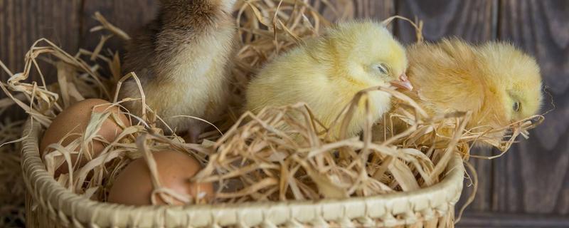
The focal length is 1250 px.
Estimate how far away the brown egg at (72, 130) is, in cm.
68.7
